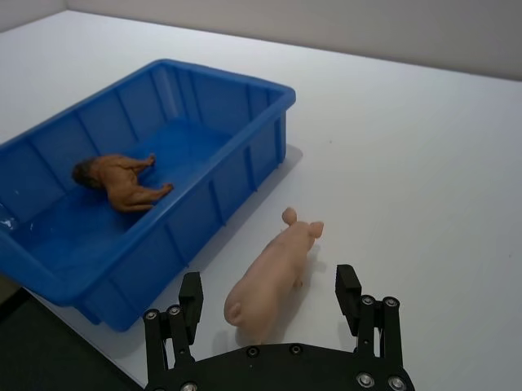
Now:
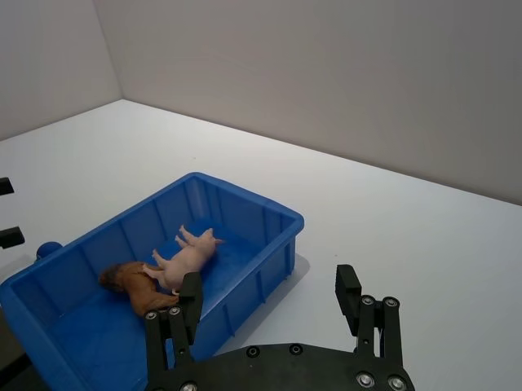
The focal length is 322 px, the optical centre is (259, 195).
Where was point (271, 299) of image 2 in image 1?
[262, 188]
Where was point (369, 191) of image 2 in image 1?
[359, 81]
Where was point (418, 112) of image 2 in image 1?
out of view
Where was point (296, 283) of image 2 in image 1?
[288, 172]
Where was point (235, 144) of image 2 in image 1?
[206, 46]
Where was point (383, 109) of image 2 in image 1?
out of view
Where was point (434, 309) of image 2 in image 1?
[439, 182]
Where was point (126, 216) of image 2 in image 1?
[83, 106]
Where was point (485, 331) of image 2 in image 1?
[494, 197]
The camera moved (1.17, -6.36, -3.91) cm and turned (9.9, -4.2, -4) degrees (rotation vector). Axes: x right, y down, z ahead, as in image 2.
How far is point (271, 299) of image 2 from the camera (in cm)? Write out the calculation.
In image 1: (262, 188)
Lens distortion: small
Without the rotation = (262, 188) rotated by (-9.9, 4.2, 4) degrees = (284, 245)
Shift in y = 245 - 299 = -54 px
Pixels from centre = 245 - 195 = 50 px
Depth = (focal length * move down - pixels from centre * move ahead) / shift = (322 * (-6.36) - 50 * (-3.91)) / (-54) = (-2047.92 - (-195.5)) / (-54) = -1852.42 / (-54) = 34.3 cm
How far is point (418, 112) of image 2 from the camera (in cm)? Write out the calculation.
In image 1: out of view, so can't triangulate
Depth: about 46.2 cm
